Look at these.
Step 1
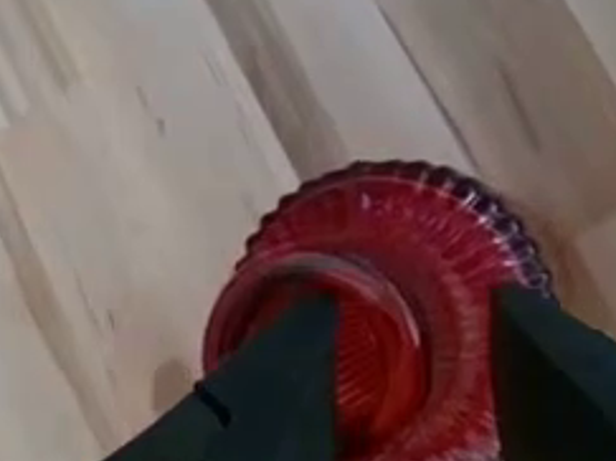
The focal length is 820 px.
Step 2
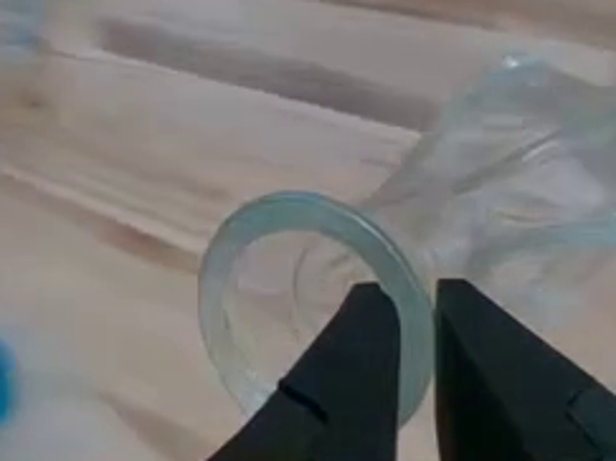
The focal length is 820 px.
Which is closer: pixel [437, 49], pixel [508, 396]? Pixel [508, 396]
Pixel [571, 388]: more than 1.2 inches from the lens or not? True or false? True
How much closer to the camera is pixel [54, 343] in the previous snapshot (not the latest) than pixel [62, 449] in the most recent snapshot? 9.9 inches
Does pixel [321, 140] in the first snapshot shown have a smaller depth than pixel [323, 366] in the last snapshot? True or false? False
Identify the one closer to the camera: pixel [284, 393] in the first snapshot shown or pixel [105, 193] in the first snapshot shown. Pixel [284, 393] in the first snapshot shown
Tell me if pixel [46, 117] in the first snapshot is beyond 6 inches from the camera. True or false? True
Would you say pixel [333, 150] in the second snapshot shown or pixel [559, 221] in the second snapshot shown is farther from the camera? Pixel [333, 150] in the second snapshot shown
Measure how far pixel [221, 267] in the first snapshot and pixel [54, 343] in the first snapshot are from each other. 2.5 inches
